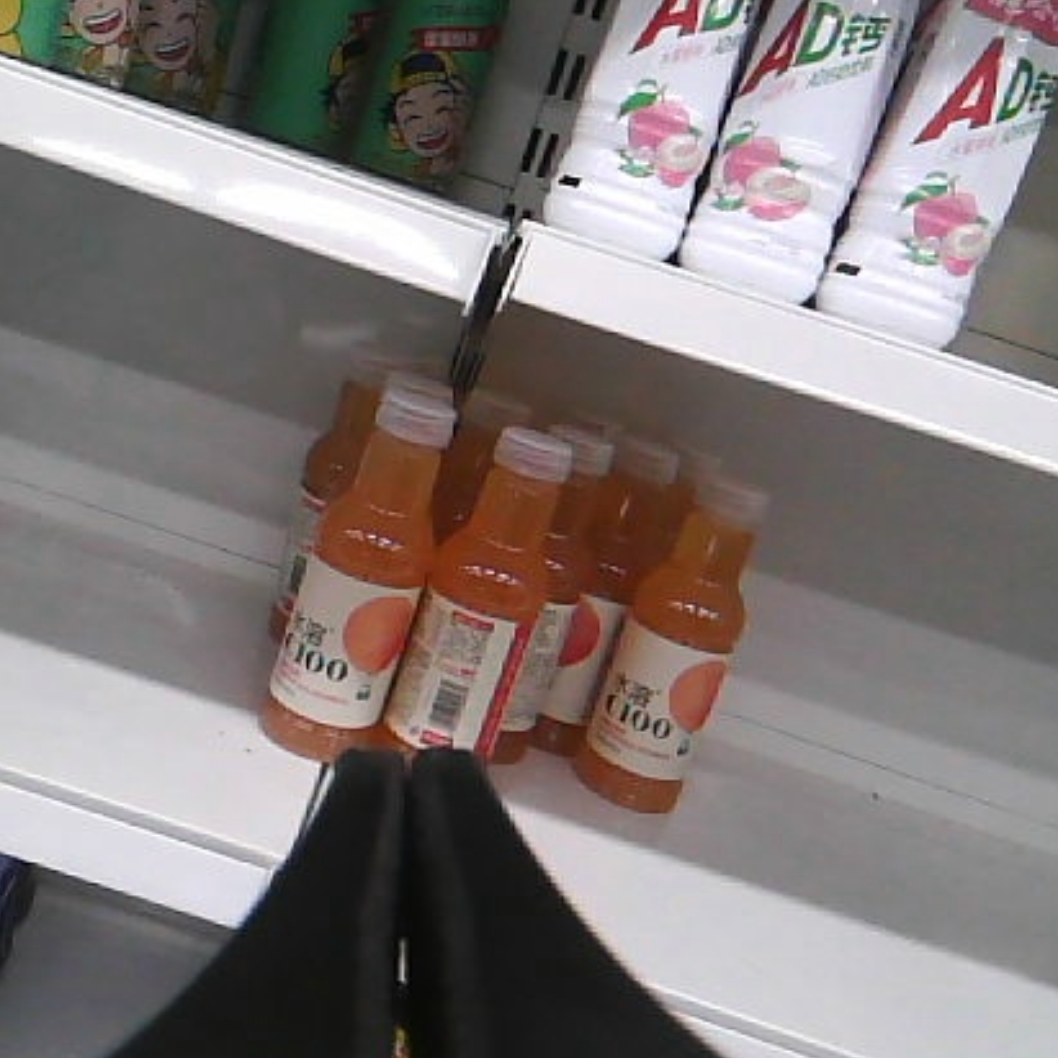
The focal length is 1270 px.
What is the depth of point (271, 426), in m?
0.871
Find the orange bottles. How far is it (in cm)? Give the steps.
Pixel: (477, 606)
Edges: (427, 575), (540, 612)
Apparent size = sqrt((540 - 427)^2 + (612 - 575)^2) = 119 px
Physical size: about 6.1 cm
Depth = focal length * physical size / apparent size = 1270 * 6.1 / 119 = 65.1 cm
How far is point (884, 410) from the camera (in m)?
0.481
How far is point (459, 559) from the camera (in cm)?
65.3
